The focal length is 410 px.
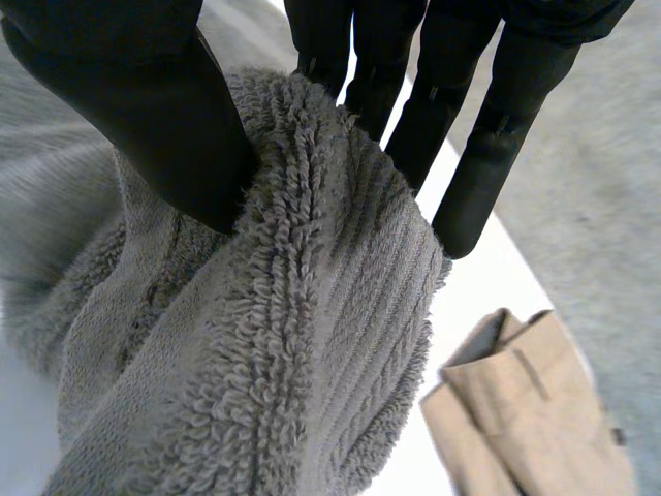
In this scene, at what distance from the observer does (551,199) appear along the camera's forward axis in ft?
2.07

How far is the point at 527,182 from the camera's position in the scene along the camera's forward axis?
64.4cm

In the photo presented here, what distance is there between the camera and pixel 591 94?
56.6cm

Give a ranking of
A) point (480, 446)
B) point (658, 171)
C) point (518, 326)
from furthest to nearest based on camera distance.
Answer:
point (658, 171) → point (518, 326) → point (480, 446)

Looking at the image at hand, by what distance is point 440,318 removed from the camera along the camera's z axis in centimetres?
41.8

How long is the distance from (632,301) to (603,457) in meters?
0.35

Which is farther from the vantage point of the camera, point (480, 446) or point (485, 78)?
point (485, 78)

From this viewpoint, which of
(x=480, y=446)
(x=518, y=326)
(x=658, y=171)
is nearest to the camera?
(x=480, y=446)

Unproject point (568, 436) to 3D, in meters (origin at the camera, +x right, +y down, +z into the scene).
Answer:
(0.202, 0.160, 0.337)

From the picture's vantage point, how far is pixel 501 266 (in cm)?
59.4

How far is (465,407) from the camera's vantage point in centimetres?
33.2

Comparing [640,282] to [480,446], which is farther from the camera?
[640,282]

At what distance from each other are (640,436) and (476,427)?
0.53 m

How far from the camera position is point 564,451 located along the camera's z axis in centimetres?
32.6

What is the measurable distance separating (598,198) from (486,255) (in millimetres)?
194

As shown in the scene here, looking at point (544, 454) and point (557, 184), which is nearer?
point (544, 454)

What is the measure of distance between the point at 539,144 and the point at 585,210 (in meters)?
0.12

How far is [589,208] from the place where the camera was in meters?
0.60

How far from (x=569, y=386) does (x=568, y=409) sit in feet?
0.09

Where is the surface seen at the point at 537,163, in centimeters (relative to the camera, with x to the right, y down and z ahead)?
(32.7, -12.5, 62.8)

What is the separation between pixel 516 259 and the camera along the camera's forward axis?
2.149 feet

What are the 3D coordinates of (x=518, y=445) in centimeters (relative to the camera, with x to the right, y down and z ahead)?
(14.5, 15.2, 30.4)

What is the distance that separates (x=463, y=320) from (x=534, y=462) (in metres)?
0.16
